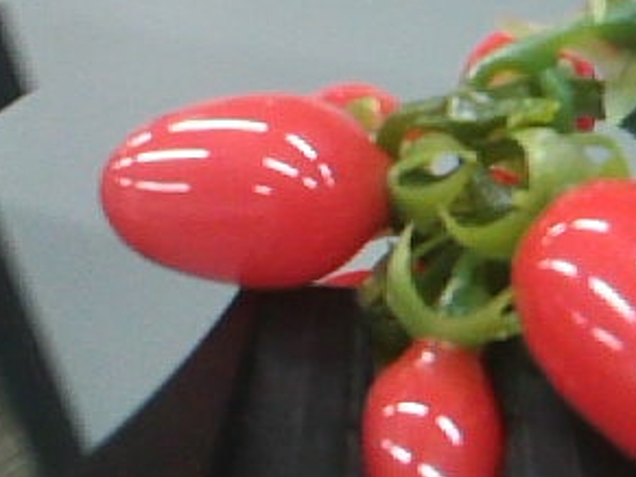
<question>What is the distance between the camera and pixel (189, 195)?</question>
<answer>0.112m</answer>
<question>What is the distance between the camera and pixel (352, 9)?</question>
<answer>2.589m</answer>
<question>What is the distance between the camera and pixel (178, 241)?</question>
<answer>0.113m</answer>
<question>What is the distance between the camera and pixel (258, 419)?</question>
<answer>0.102m</answer>
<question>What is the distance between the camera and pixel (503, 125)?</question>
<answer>0.113m</answer>
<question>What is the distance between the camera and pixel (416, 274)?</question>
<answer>0.109m</answer>
